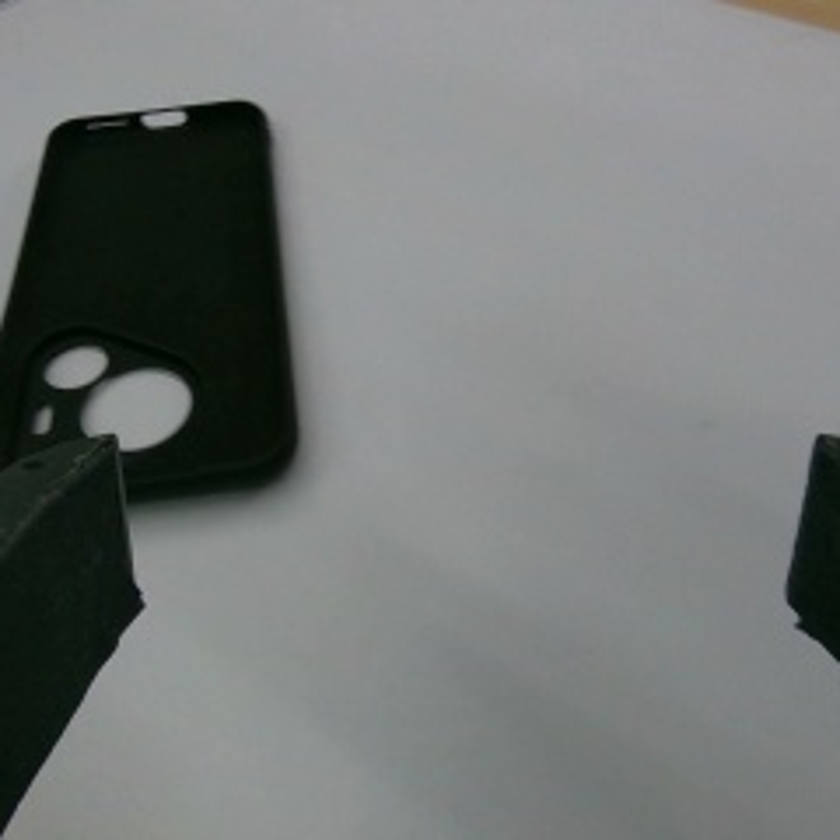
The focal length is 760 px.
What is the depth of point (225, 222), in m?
0.25
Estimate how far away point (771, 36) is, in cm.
31.0
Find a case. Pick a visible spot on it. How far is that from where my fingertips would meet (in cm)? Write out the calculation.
Where the fingertips would meet: pixel (450, 463), depth ≈ 11.2 cm
Case: pixel (145, 292), depth ≈ 22.9 cm
Ahead = object depth - fingertip depth = 22.9 - 11.2 = 11.7 cm
Right of the fingertips ≈ -8.3 cm
Down from the fingertips ≈ -4.5 cm
Straight-line distance = √(ahead² + right² + down²) = √(11.7² + (-8.3)² + (-4.5)²) = 15.0 cm
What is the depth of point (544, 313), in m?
0.22
